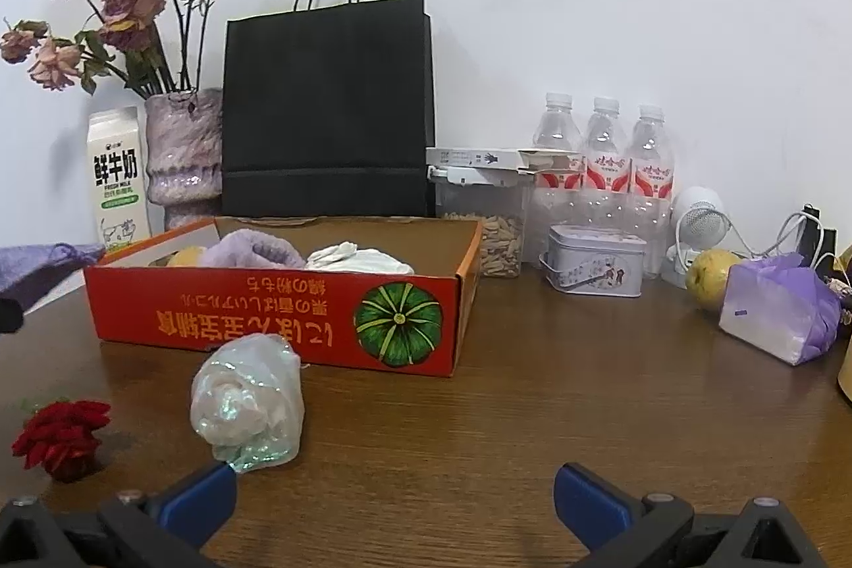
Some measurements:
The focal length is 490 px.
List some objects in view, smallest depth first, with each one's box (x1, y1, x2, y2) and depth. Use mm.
1. red flower: [12, 401, 111, 480], 190 mm
2. iridescent plastic bag: [190, 334, 304, 473], 213 mm
3. red cardboard box: [84, 218, 482, 376], 313 mm
4. iridescent plastic bag: [720, 253, 841, 365], 339 mm
5. yellow fruit: [686, 249, 742, 311], 431 mm
6. yellow fruit: [167, 246, 206, 267], 448 mm
7. clear plastic bottle: [626, 105, 674, 276], 513 mm
8. white milk carton: [88, 107, 151, 252], 514 mm
9. ceramic vase: [146, 89, 222, 230], 519 mm
10. clear plastic bottle: [583, 97, 631, 230], 527 mm
11. clear plastic bottle: [523, 93, 583, 267], 539 mm

